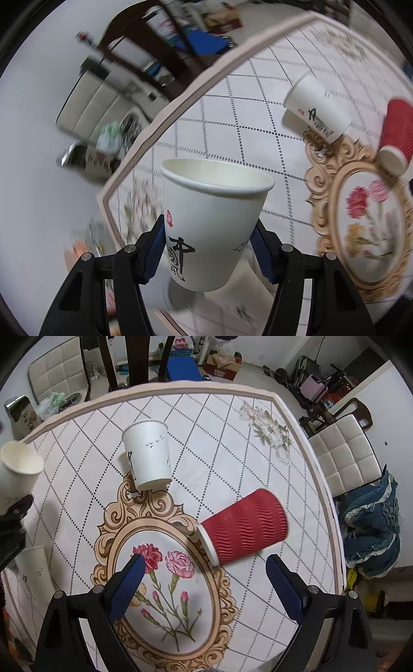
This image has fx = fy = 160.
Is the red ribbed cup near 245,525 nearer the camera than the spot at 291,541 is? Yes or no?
yes

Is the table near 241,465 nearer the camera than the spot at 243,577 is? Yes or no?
no

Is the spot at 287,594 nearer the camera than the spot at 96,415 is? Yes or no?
yes

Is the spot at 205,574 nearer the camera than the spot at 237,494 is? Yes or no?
yes

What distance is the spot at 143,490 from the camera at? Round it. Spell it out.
nine inches

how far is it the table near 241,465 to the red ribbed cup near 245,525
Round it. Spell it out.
six inches

